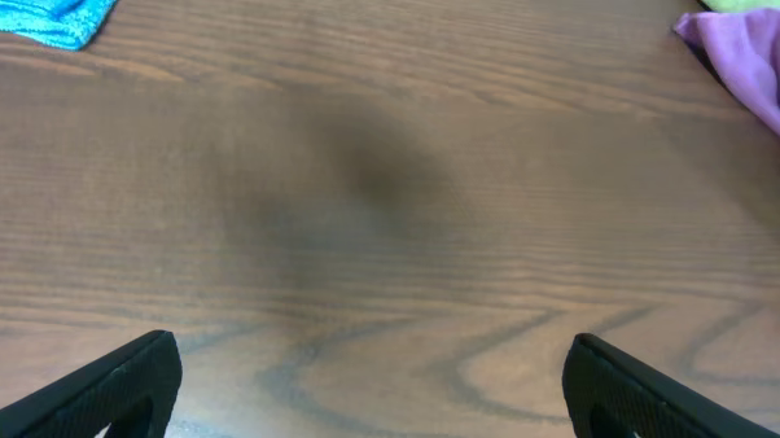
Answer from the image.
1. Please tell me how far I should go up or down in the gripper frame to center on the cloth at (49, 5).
You'd move 69 mm up.
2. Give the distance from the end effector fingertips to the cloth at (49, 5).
I estimate 344 mm.
